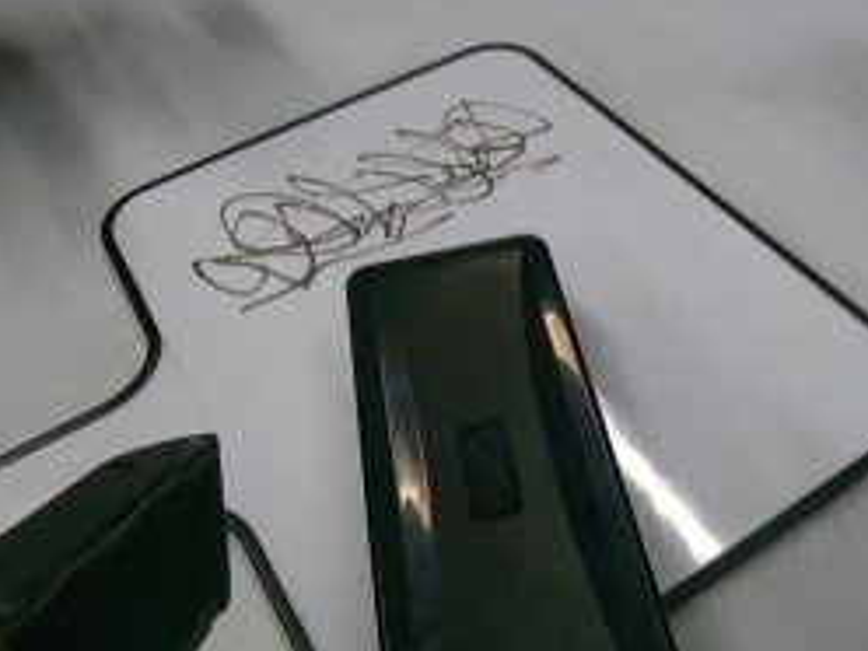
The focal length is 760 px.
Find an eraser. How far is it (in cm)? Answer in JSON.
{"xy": [512, 523], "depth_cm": 13.9}
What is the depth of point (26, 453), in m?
0.19
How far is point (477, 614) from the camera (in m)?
0.13
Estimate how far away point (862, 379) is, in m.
0.19
